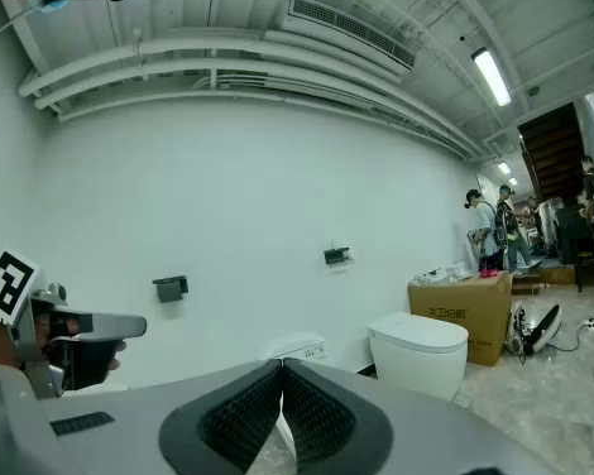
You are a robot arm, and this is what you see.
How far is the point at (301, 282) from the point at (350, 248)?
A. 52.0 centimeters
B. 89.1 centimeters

A

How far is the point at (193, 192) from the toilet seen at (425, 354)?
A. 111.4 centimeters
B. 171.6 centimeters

B

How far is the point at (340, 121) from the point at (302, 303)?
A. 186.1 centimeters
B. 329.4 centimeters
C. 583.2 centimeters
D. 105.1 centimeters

A

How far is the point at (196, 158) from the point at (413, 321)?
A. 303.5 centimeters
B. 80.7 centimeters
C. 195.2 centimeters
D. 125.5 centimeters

C

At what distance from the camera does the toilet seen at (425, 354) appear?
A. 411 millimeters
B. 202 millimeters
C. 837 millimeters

C

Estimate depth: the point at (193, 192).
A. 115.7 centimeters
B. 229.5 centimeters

A

